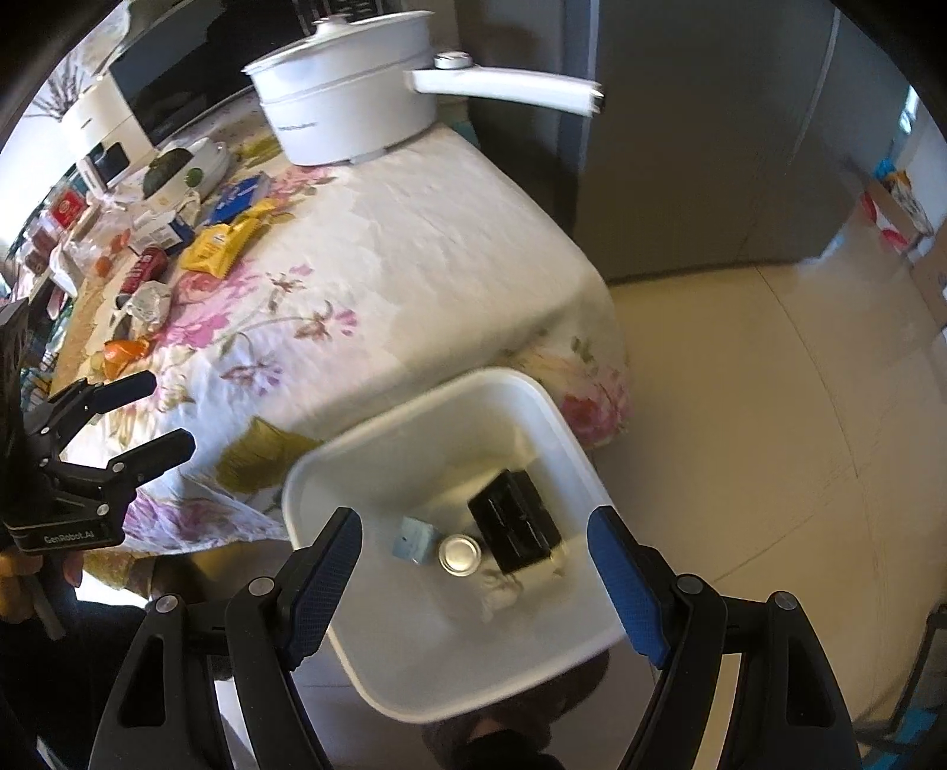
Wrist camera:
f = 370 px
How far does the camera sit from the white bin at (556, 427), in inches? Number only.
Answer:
10.1
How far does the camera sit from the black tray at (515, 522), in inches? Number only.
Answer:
15.6
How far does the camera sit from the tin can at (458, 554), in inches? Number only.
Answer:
15.6
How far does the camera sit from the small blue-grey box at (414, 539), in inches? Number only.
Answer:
14.6
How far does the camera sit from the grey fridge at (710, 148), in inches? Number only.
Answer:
12.3
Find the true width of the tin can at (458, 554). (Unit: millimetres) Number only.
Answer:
50
